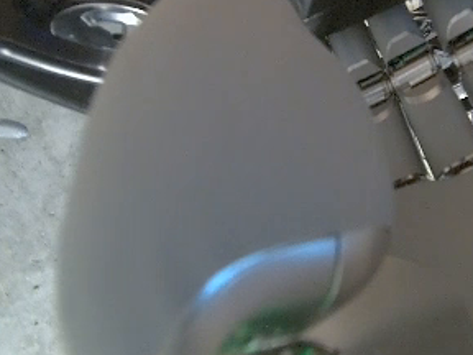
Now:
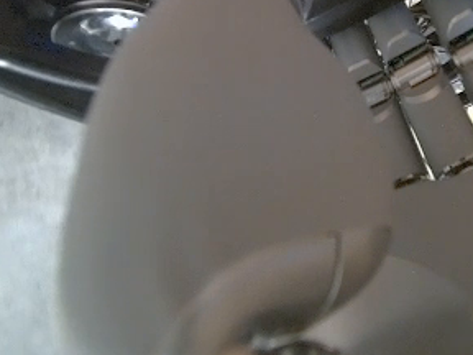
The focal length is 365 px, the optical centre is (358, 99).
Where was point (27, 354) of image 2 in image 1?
out of view
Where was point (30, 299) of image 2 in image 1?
out of view
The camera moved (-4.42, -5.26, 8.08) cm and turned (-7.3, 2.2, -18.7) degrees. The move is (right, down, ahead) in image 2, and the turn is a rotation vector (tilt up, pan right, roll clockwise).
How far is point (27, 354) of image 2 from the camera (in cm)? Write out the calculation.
In image 1: out of view, so can't triangulate
Depth: about 88.0 cm
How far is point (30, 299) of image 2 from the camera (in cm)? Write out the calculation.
In image 1: out of view, so can't triangulate
Depth: about 85.5 cm
